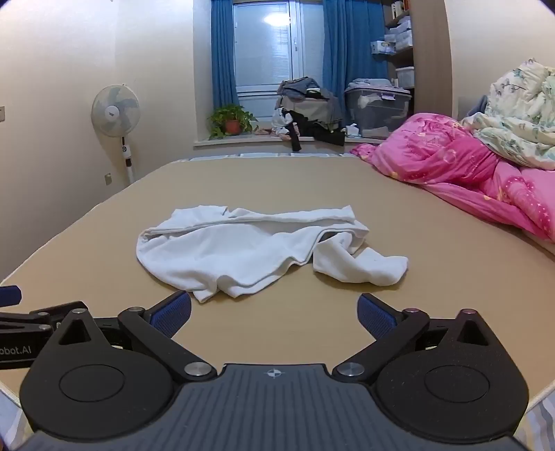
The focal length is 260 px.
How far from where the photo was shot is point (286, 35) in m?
2.17

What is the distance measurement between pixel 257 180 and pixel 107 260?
651 mm

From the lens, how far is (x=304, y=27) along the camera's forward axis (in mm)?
2106

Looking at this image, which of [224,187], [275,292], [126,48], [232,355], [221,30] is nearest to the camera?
[232,355]

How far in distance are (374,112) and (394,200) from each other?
4.860ft

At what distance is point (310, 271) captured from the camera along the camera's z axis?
459mm

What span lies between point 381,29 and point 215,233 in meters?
2.85

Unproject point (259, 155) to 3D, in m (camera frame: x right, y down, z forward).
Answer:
(-0.088, -0.461, 1.488)

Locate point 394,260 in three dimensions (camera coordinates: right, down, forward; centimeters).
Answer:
(22.8, 5.0, 45.3)

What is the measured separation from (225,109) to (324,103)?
0.90 metres

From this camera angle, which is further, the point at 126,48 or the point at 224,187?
the point at 126,48

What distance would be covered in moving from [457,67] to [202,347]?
257.5cm

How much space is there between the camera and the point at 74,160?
1.43 metres

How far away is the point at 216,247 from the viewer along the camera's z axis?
1.708 ft

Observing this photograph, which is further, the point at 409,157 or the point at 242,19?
the point at 242,19

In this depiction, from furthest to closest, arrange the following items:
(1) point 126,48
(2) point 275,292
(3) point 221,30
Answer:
(3) point 221,30, (1) point 126,48, (2) point 275,292

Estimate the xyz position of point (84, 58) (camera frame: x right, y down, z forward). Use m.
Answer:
(-1.478, -1.366, 1.256)

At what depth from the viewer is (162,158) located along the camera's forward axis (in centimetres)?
202.9

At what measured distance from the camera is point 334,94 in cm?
228.3

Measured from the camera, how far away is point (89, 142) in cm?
155.8

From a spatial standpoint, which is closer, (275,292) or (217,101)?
(275,292)

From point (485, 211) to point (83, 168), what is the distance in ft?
7.76

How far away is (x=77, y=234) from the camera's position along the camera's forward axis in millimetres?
630
